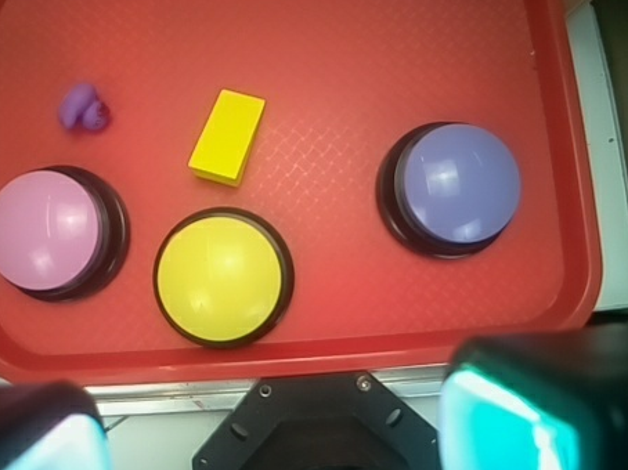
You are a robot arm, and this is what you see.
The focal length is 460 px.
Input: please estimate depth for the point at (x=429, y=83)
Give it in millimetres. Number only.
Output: 324
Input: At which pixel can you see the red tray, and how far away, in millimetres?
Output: (x=317, y=20), 322 mm
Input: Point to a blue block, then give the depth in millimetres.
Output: No blue block in this image
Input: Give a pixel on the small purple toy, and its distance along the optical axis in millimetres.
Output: (x=83, y=109), 293 mm
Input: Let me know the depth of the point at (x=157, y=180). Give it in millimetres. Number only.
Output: 301
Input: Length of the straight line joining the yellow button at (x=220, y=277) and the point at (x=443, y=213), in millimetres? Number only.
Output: 135
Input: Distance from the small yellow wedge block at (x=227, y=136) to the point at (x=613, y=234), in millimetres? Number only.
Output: 281
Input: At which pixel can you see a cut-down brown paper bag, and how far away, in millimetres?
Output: Not in the image
